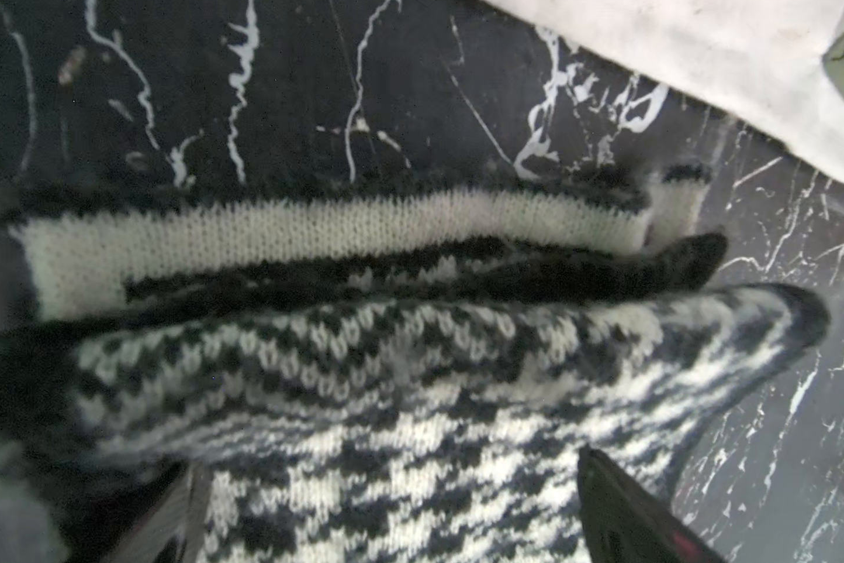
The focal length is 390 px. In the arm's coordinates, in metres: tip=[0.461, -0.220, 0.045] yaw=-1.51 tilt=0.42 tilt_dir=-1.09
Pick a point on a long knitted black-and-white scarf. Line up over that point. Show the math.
Long knitted black-and-white scarf: pixel (383, 349)
Going straight down, the gripper lands at: (388, 450)
Offset right in the image ≈ -0.003 m
Offset up in the image ≈ 0.032 m
Image right, in the arm's axes = (cos(yaw), sin(yaw)) = (cos(-1.51), sin(-1.51)) = (0.061, -0.998)
Image up, in the arm's axes = (-sin(yaw), cos(yaw)) = (0.998, 0.061)
Move = offset right × image right + offset up × image up = -0.003 × (0.061, -0.998) + 0.032 × (0.998, 0.061) = (0.032, 0.005) m
New position = tip + move = (0.461, -0.220) + (0.032, 0.005) = (0.493, -0.215) m
Distance to move = √(0.032² + 0.005²) = 0.032 m
Already lined up (within 0.02 m)? 0.032 ≥ 0.02, so no
